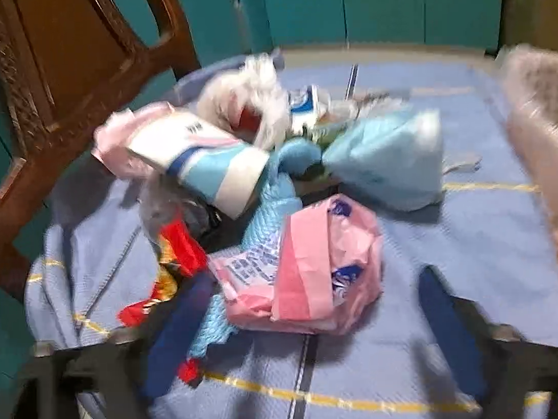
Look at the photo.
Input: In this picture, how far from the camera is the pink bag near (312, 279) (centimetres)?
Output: 12.5 cm.
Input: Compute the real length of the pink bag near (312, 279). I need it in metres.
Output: 0.079 m.
